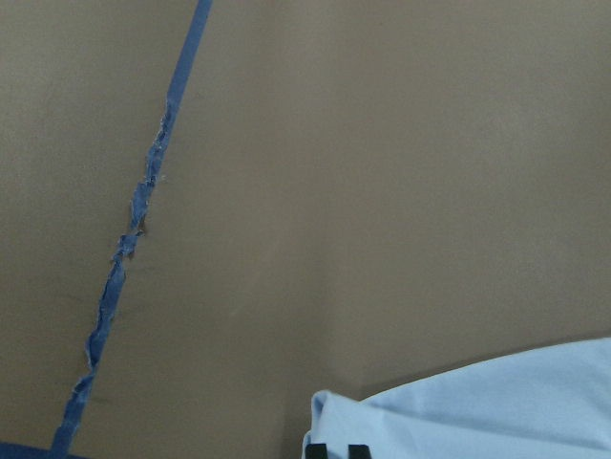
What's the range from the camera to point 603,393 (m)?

Seen from the camera, point 603,393 lies at a depth of 0.215 meters.

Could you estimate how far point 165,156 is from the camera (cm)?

Looking through the camera, point 165,156 is about 26.3 centimeters away.

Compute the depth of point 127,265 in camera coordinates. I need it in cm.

The distance from the camera to point 127,265 is 23.9 centimeters.

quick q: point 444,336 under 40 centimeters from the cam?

Yes

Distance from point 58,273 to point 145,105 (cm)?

Point 145,105 and point 58,273 are 11.2 centimeters apart.

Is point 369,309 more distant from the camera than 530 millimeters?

No

